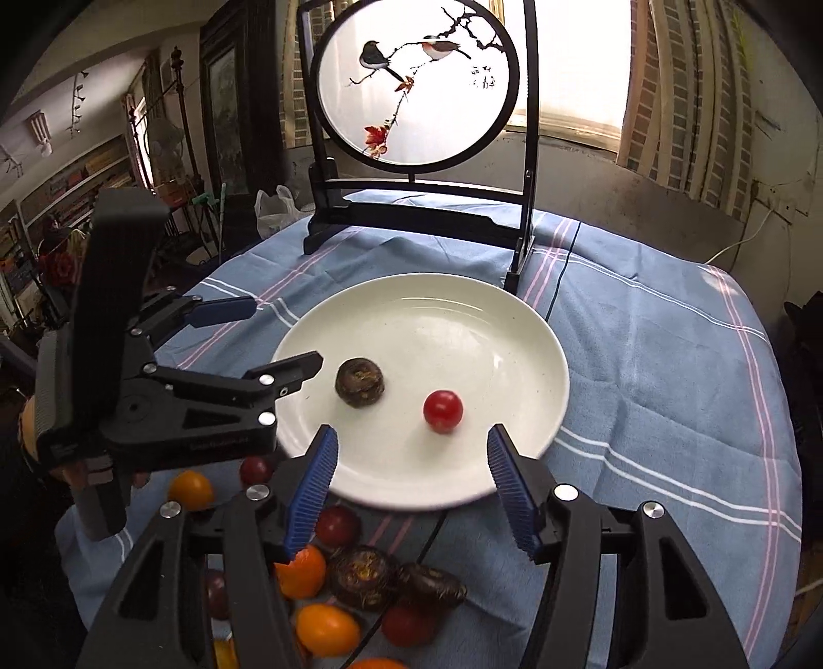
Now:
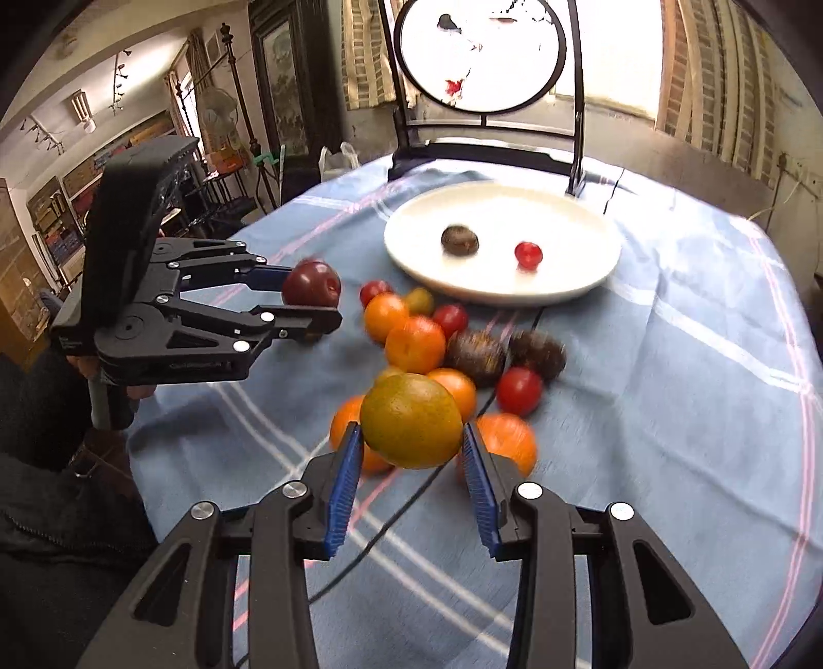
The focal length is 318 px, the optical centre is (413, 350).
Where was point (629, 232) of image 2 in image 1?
[585, 327]
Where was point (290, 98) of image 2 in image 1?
[232, 132]
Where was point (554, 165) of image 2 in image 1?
[497, 232]
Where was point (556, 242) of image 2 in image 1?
[486, 371]
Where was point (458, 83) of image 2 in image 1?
[382, 130]
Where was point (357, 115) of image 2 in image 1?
[295, 152]
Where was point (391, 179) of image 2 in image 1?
[307, 252]
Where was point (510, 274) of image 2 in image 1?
[418, 438]
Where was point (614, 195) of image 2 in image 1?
[569, 264]
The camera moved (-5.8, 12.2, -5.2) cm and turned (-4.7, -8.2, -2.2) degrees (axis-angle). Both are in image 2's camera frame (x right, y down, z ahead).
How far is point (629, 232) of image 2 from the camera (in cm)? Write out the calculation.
In image 1: (585, 327)
Lens distortion: too large to triangulate
Estimated depth ~ 33.9 cm
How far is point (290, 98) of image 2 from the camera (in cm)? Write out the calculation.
In image 1: (232, 132)
Lens distortion: too large to triangulate
Estimated depth ~ 121.4 cm
